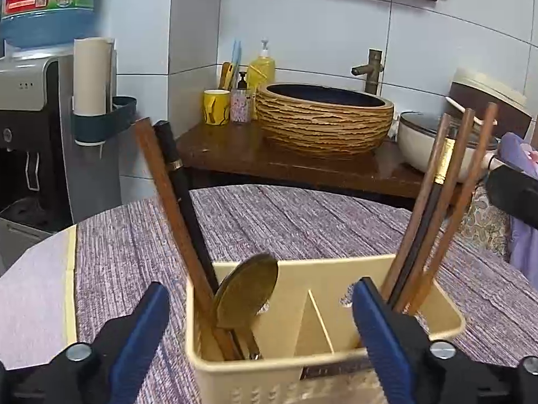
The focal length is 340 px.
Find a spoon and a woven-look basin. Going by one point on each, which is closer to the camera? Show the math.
Spoon: pixel (247, 292), depth ≈ 16.6 cm
Woven-look basin: pixel (326, 120), depth ≈ 74.5 cm
Comparison: 16.6 < 74.5
Closer: spoon
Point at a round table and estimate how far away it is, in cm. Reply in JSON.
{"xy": [127, 267], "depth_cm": 39.2}
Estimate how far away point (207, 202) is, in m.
0.567
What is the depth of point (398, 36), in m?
0.994
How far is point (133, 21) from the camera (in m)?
0.742
